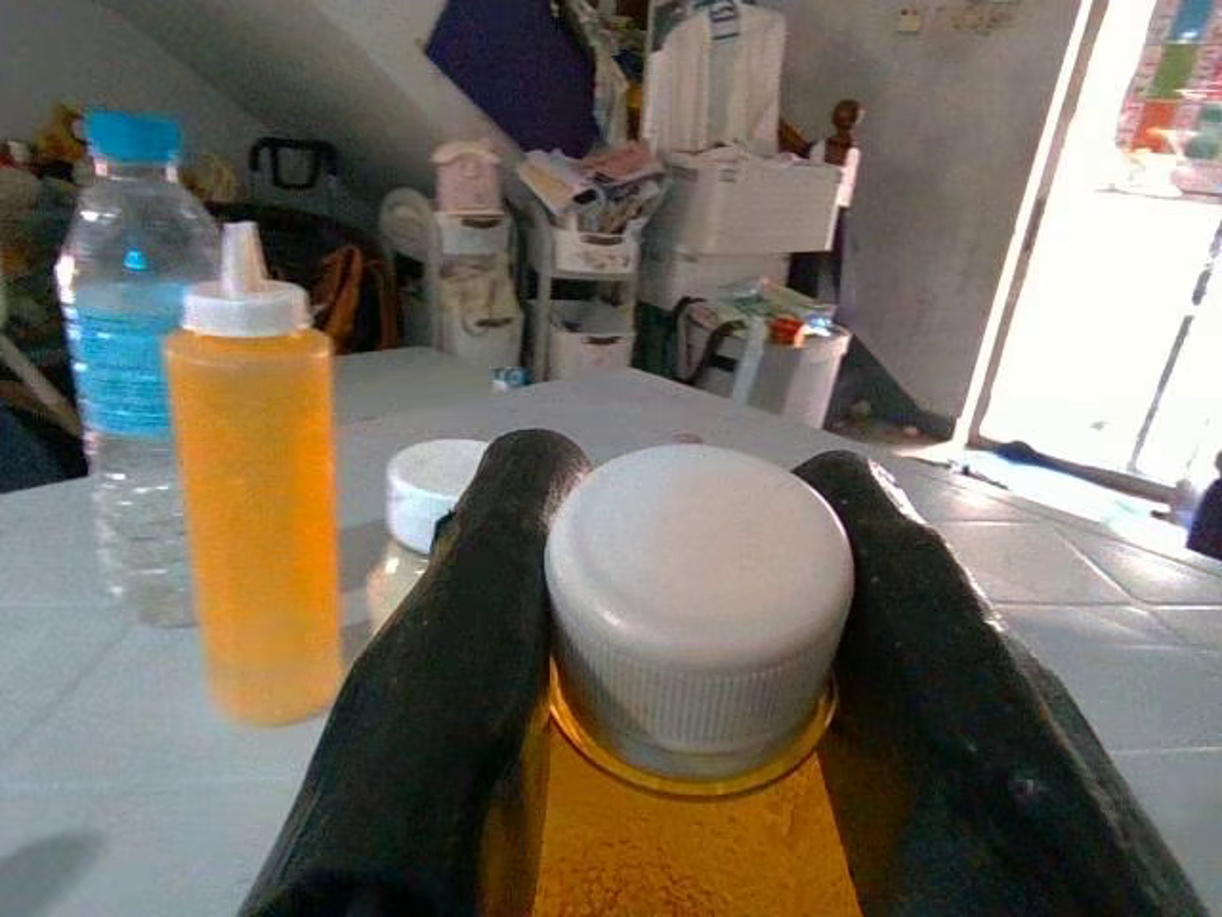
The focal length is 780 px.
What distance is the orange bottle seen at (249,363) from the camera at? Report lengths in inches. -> 9.7 inches.
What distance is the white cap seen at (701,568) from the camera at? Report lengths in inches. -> 2.6 inches.
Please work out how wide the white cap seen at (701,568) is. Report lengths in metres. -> 0.026 metres.
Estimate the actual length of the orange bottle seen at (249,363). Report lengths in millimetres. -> 181 millimetres.
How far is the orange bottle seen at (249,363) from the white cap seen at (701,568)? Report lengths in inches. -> 8.7 inches.
